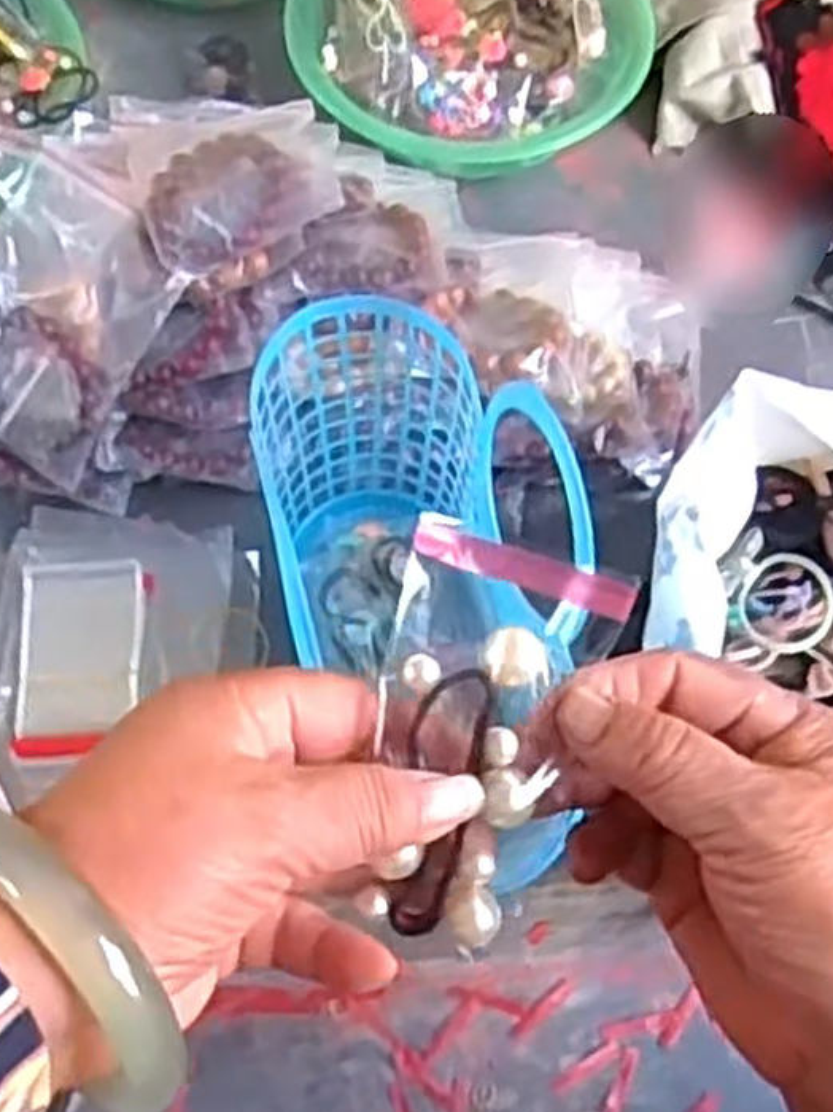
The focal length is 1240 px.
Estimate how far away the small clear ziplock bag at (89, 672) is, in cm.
69.0
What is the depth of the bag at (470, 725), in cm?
31.2
